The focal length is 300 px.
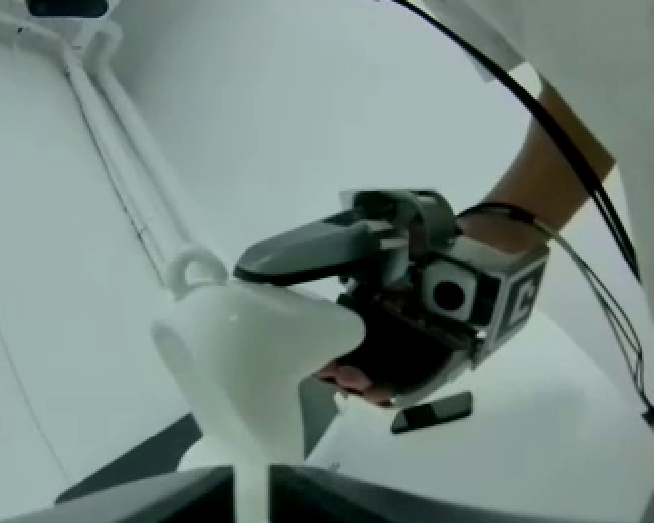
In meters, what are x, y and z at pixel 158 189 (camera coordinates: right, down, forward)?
(-0.640, -0.305, 1.050)

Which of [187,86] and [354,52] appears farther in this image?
[187,86]

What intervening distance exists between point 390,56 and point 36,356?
1.334 meters

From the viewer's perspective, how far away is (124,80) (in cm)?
125.7

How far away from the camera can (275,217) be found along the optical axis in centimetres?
107.9

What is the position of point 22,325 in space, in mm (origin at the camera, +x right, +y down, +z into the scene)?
(-611, 108, 399)

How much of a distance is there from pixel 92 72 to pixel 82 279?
1.295m

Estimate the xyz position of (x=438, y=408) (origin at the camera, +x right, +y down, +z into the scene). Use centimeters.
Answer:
(22.9, 27.4, 54.7)

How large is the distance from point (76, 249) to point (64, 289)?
0.141m

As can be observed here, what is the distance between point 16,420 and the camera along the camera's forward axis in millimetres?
294

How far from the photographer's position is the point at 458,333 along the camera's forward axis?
6.90 inches

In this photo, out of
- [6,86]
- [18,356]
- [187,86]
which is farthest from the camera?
[187,86]

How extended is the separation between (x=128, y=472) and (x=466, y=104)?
124.3 cm

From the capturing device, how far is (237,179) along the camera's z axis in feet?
3.648

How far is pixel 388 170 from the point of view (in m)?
1.012

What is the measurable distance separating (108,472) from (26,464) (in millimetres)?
258

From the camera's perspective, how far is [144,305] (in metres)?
0.726

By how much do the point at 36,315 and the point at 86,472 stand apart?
35.8 cm

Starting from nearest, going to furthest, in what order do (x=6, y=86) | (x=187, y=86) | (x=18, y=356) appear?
1. (x=18, y=356)
2. (x=6, y=86)
3. (x=187, y=86)

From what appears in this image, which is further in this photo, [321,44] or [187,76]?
[187,76]

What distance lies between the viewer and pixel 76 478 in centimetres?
33.0

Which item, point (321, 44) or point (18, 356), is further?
point (321, 44)

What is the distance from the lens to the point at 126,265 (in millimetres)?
746
